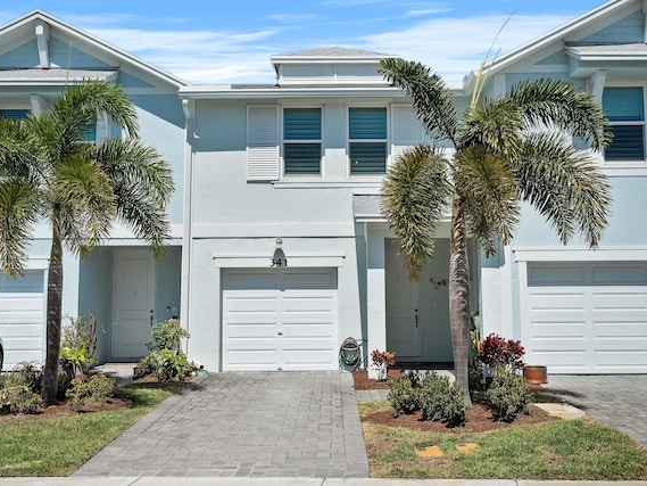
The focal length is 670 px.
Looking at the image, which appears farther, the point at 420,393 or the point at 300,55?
the point at 300,55

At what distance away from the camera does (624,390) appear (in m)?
11.7

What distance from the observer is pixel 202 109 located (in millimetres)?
14787

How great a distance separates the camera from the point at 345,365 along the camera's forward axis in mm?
14111

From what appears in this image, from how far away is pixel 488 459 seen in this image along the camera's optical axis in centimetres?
733

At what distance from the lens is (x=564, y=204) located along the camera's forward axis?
9.83m

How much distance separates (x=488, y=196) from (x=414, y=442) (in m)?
3.33

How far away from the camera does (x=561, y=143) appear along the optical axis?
32.7 ft

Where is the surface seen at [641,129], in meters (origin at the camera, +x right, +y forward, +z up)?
(6.66, 13.80, 2.38)

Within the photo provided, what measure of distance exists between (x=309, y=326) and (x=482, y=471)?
7.81 meters

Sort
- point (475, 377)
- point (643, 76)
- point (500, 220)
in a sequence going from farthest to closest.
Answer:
point (643, 76)
point (475, 377)
point (500, 220)

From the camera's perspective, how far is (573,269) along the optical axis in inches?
540

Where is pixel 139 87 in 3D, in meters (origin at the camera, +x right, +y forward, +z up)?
(-4.18, 15.21, 3.53)

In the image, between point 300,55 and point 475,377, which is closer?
point 475,377

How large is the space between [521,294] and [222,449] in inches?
303

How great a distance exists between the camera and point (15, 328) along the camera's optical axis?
15.0m

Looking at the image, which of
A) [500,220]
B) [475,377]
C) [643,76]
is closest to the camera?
[500,220]

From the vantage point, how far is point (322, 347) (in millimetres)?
14433

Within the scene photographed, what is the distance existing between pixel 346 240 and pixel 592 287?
17.1ft

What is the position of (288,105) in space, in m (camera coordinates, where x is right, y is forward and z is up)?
(-0.78, 14.75, 3.04)

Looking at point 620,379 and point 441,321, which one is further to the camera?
point 441,321

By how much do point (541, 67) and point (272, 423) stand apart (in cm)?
938

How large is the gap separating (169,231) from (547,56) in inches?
343
